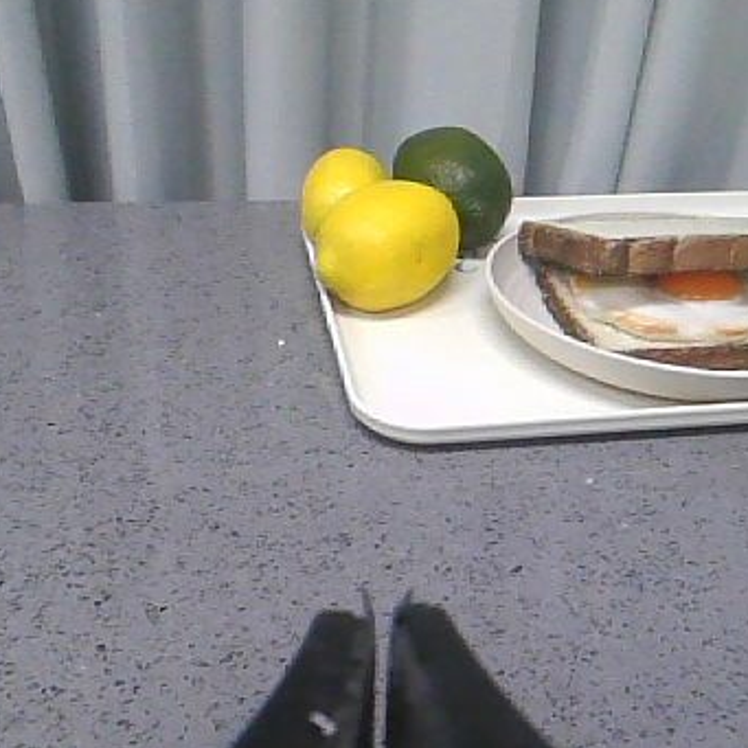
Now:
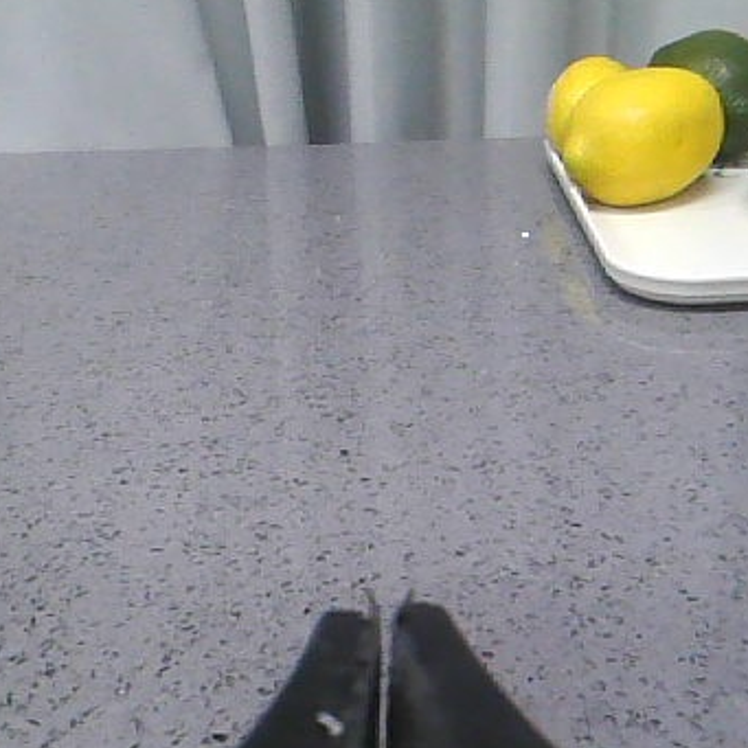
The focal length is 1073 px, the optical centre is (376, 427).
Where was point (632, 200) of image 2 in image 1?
[380, 307]
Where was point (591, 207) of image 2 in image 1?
[343, 315]
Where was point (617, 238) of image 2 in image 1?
[364, 360]
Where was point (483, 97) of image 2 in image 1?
[246, 157]
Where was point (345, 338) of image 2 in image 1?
[105, 491]
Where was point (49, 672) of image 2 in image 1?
out of view
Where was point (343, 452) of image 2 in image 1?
[101, 649]
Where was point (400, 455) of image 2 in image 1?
[154, 650]
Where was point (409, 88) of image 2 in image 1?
[171, 144]
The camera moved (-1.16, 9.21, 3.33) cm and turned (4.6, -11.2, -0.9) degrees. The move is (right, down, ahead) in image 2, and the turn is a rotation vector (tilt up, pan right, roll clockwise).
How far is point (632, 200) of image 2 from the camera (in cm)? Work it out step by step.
Match in image 1: (380, 307)
Lens distortion: small
Without the rotation = (380, 307) rotated by (-4.6, 11.2, 0.9) degrees = (593, 394)
Parallax in y = 394 - 200 = 194 px
Pixels from centre = 394 - 427 = -33 px
Depth = (focal length * move down - pixels from centre * move ahead) / parallax = (1073 * 9.21 - (-33) * 3.33) / 194 = (9882.33 - (-109.89)) / 194 = 9992.22 / 194 = 51.5 cm
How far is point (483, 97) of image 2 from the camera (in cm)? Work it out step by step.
Match in image 1: (246, 157)
Lens distortion: small
Without the rotation = (246, 157) rotated by (-4.6, 11.2, 0.9) degrees = (461, 248)
Parallax in y = 248 - 97 = 151 px
Pixels from centre = 248 - 427 = -179 px
Depth = (focal length * move down - pixels from centre * move ahead) / parallax = (1073 * 9.21 - (-179) * 3.33) / 151 = (9882.33 - (-596.07)) / 151 = 10478.4 / 151 = 69.4 cm
